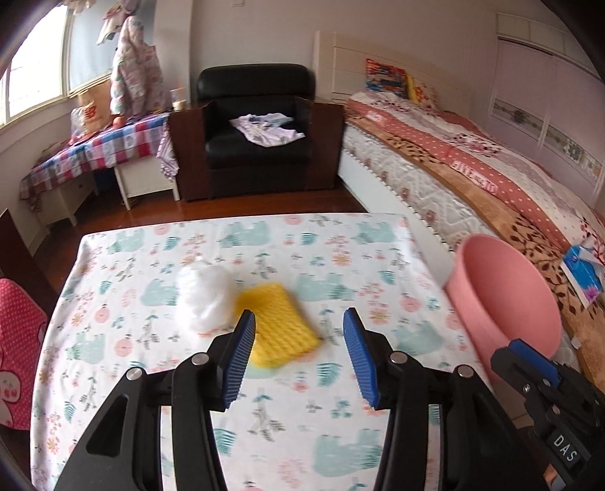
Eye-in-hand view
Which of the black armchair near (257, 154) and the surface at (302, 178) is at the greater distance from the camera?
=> The surface at (302, 178).
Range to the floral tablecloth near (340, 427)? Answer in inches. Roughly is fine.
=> About 6in.
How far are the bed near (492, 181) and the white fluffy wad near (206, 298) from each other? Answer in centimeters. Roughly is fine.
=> About 72cm.
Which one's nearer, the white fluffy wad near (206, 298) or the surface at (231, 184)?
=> The white fluffy wad near (206, 298).
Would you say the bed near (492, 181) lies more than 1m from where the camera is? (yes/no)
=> No.
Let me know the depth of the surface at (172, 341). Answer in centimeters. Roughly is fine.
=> About 19cm.
